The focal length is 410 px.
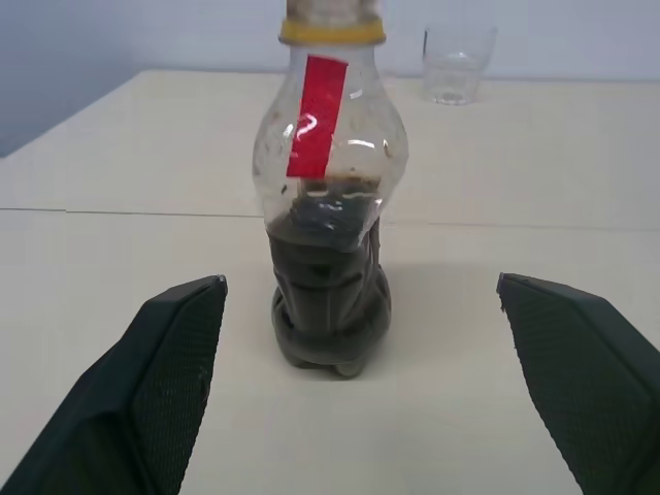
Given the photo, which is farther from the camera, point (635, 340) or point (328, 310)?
point (328, 310)

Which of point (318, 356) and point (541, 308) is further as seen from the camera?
point (318, 356)

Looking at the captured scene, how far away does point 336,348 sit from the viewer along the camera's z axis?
17.7 centimetres

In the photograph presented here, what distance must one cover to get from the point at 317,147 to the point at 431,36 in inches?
17.21

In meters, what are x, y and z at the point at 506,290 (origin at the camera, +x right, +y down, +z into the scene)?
(0.043, 0.010, 0.098)

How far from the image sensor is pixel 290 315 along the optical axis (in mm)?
173

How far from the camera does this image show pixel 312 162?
0.14m

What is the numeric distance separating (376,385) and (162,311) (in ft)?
0.45

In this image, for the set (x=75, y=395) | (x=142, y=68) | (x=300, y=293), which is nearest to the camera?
(x=75, y=395)

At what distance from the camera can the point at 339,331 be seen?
0.17 metres

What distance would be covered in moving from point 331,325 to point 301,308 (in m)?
0.02

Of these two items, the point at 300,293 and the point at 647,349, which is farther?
the point at 300,293

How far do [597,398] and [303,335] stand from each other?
0.12m

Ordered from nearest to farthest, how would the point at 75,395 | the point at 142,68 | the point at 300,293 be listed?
the point at 75,395 < the point at 300,293 < the point at 142,68

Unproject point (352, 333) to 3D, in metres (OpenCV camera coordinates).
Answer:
(0.010, 0.037, 0.178)

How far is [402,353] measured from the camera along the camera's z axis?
20.4cm

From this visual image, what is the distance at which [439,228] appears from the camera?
29.1 centimetres

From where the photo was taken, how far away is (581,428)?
0.234 feet

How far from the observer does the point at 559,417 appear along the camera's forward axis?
0.08 meters

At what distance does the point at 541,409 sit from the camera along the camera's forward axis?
0.274 feet

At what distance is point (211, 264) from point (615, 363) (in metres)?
0.24

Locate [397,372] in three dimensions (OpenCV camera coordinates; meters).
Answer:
(0.032, 0.060, 0.195)
